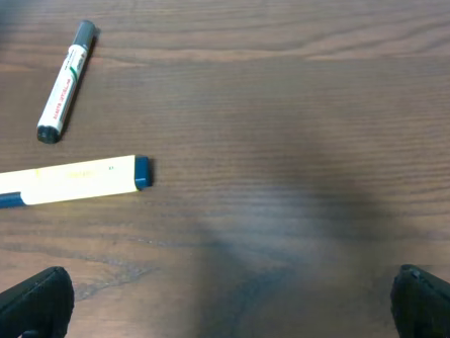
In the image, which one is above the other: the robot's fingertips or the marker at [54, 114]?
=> the marker at [54, 114]
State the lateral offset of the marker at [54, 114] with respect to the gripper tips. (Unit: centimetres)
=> left: 13.4 cm
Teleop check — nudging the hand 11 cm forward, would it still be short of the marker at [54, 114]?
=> yes
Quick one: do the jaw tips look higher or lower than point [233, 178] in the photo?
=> lower
